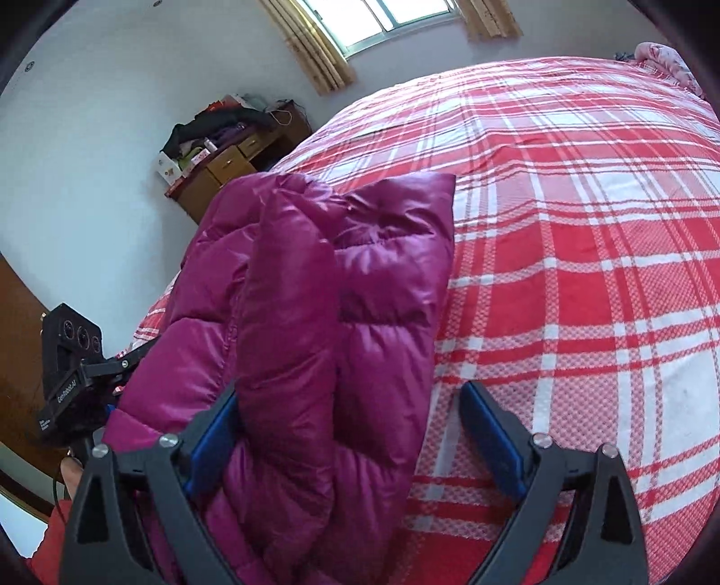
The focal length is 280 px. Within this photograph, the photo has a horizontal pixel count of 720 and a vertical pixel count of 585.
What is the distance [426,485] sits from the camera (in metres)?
0.105

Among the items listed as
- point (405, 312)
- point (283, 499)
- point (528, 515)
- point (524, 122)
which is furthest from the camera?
point (524, 122)

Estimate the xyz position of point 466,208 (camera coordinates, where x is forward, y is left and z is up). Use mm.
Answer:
(213, -99, 86)

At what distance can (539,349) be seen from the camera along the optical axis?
0.115m

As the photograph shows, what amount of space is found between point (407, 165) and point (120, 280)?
2.112 metres

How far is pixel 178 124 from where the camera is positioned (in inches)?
56.76

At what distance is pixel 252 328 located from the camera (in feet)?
0.326

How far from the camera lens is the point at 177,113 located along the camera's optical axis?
5.218ft

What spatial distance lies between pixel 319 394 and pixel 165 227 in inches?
90.15

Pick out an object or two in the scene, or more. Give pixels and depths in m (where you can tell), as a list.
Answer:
- jacket (315, 315)
- cluttered desk (230, 162): 1.552 m

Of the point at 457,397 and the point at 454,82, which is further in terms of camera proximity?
the point at 454,82

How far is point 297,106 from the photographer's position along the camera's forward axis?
2.007 m

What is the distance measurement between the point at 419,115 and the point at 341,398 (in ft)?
1.983

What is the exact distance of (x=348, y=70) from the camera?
1.580 meters

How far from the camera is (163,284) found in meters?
1.770

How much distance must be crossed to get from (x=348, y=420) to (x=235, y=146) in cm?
204.9

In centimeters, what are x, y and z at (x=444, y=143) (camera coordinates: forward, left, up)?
(32.5, -13.2, 23.3)

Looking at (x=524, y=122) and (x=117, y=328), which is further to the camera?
(x=117, y=328)
